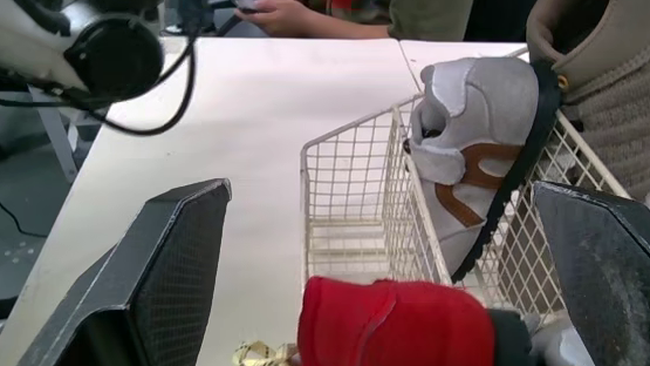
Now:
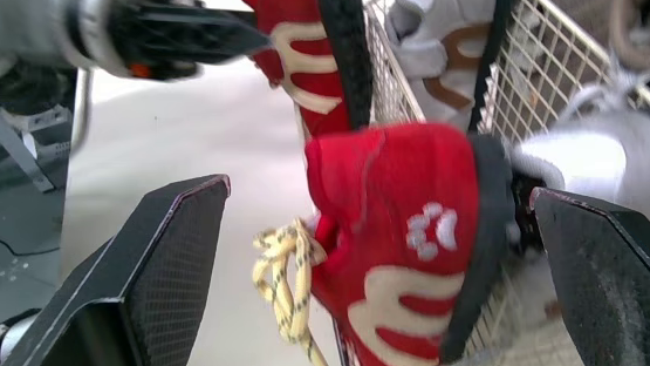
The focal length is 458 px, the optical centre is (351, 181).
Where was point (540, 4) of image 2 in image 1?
[580, 149]
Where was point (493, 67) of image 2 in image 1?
[515, 193]
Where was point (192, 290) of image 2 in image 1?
on the gripper
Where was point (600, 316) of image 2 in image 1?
on the gripper
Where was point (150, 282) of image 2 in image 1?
on the gripper
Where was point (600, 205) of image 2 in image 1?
on the gripper
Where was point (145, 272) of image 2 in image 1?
on the gripper
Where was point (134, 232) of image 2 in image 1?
on the gripper
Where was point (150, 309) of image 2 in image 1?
on the gripper
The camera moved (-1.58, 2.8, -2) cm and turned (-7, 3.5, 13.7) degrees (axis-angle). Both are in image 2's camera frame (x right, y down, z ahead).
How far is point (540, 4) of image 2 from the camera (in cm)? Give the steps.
Same point in image 1: (580, 149)
Lens distortion: small
Corrected for the turn = (580, 149) rotated by (7, -3.5, -13.7) degrees = (531, 44)
Shift in y = 44 - 4 = 40 px
Pixels from centre = 44 - 181 = -137 px
Depth = (focal length * move down - pixels from centre * move ahead) / shift = (458 * 2.8 - (-137) * (-2)) / 40 = (1282.4 - 274) / 40 = 1008.4 / 40 = 25.2 cm
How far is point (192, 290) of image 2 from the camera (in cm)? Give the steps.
Same point in image 1: it moves with the camera, so can't triangulate
Depth: about 8.0 cm
